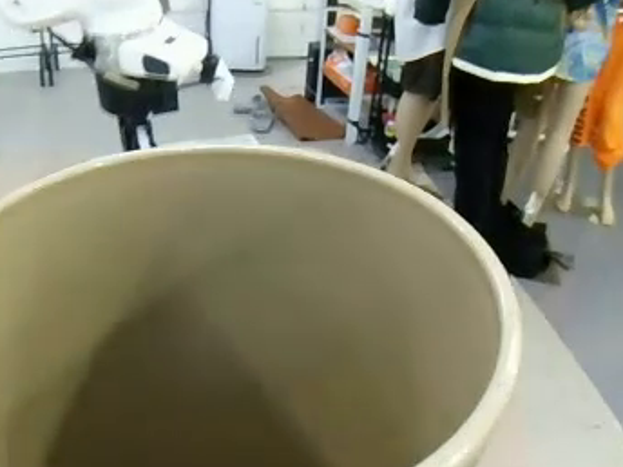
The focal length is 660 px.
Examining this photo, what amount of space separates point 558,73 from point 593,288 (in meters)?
0.84

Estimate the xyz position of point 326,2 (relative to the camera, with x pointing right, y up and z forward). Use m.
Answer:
(0.112, 1.264, 3.482)

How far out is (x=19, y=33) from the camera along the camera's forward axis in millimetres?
3615

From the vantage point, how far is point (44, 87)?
11.526 ft

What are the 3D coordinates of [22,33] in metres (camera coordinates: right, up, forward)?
(-1.701, 1.266, 3.631)

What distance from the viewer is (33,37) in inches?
144.23

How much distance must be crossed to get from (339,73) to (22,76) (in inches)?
76.81

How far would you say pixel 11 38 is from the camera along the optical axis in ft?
11.90

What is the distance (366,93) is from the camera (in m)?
3.06

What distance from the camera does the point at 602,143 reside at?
264.6cm

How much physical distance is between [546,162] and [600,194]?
0.84 m

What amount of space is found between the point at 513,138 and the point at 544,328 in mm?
677

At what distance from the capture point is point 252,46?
152.04 inches

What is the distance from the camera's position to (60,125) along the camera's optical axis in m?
3.09

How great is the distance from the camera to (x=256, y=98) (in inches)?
141.56

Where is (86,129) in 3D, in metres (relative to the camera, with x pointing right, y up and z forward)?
(-1.079, 0.526, 3.064)

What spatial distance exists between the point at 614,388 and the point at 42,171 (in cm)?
178.4
